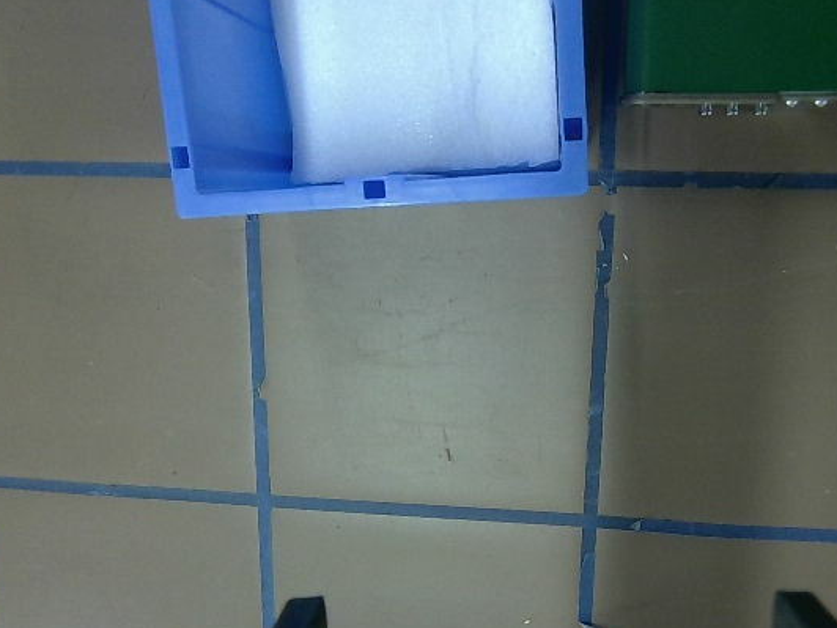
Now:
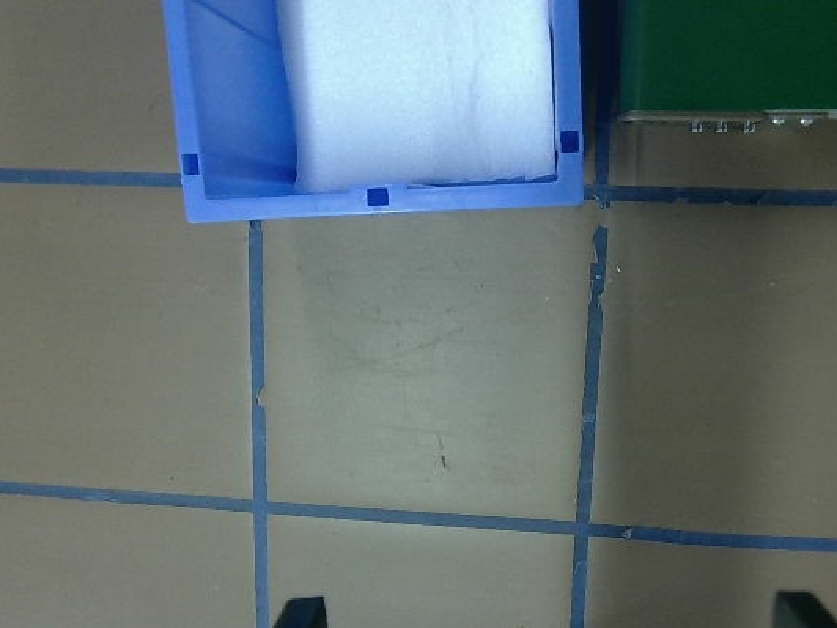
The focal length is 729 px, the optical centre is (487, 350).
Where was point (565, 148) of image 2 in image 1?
[569, 136]
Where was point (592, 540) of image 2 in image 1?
[600, 532]
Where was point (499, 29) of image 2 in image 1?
[500, 9]
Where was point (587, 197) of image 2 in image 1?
[593, 183]
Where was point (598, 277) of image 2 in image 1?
[605, 265]
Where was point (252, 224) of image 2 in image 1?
[249, 216]
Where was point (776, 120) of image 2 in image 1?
[789, 102]
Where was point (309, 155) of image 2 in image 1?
[305, 143]
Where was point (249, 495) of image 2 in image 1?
[252, 488]
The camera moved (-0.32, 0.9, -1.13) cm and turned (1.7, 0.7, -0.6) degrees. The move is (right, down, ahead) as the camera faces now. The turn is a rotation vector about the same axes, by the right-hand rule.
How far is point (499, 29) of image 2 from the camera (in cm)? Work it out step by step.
Match in image 1: (500, 9)
Lens distortion: small
Without the rotation = (500, 9) rotated by (-1.7, -0.7, 0.6) degrees = (494, 35)
Disparity in y = 35 - 29 = 6 px, too small to triangulate
Depth by eye ≈ 44.2 cm
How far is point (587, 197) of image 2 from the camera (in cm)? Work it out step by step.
Match in image 1: (593, 183)
Lens distortion: small
Without the rotation = (593, 183) rotated by (-1.7, -0.7, 0.6) degrees = (585, 207)
Disparity in y = 207 - 197 = 10 px
Pixels from centre = 207 - 350 = -143 px
Depth = (focal length · move down - pixels from centre · move ahead) / disparity = (729 · 0.9 - (-143) · (-1.13)) / 10 = (656.1 - 161.59) / 10 = 494.51 / 10 = 49.5 cm
